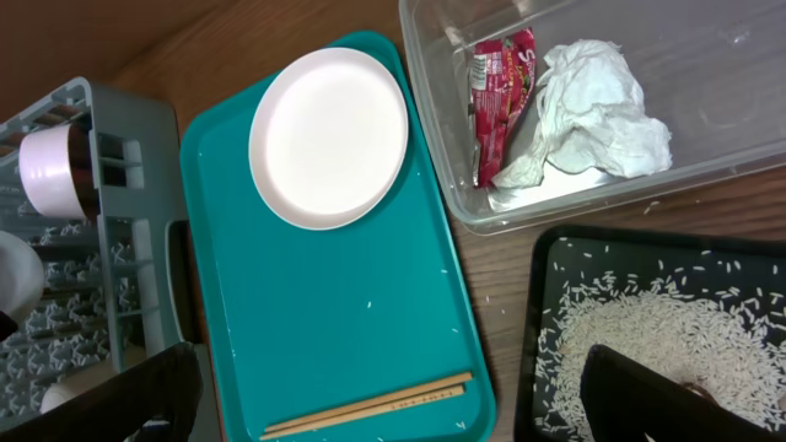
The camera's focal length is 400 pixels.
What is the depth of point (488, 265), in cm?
35.3
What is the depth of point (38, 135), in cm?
44.3
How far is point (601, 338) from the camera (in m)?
0.31
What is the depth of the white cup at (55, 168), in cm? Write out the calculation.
Physical size ≈ 10.0 cm
Opposite edges: (51, 129), (61, 217)
Size in pixels = √((61 − 51)² + (217 − 129)²) = 89 px
Depth = focal length × physical size ÷ size in pixels = 400 × 10.0 ÷ 89 = 44.9 cm
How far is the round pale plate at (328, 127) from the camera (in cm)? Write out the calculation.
Physical size ≈ 18.9 cm
Opposite edges: (299, 226), (357, 51)
Size in pixels = √((357 − 299)² + (226 − 51)²) = 184 px
Depth = focal length × physical size ÷ size in pixels = 400 × 18.9 ÷ 184 = 41.1 cm
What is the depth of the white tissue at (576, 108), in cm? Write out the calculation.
Physical size ≈ 9.7 cm
Opposite edges: (571, 44), (582, 171)
Size in pixels = √((582 − 571)² + (171 − 44)²) = 127 px
Depth = focal length × physical size ÷ size in pixels = 400 × 9.7 ÷ 127 = 30.6 cm
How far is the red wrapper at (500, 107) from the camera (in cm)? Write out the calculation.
Physical size ≈ 4.3 cm
Opposite edges: (473, 107), (525, 107)
Size in pixels = 525 − 473 = 52 px
Depth = focal length × physical size ÷ size in pixels = 400 × 4.3 ÷ 52 = 33.1 cm
